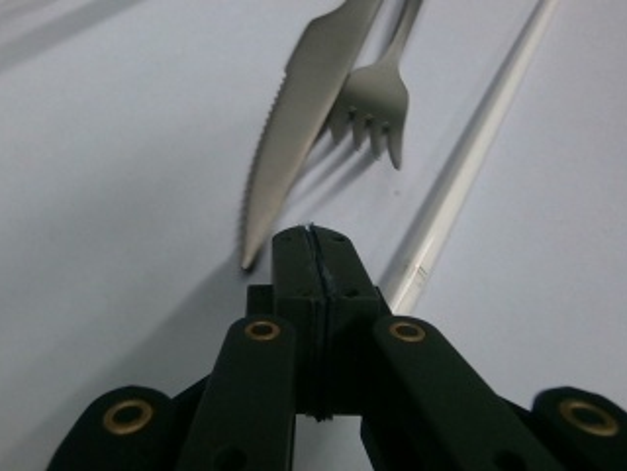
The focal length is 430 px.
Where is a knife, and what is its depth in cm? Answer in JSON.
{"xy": [332, 40], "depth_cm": 14.6}
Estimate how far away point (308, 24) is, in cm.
14.9
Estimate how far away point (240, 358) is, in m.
0.06
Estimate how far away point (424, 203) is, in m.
0.13
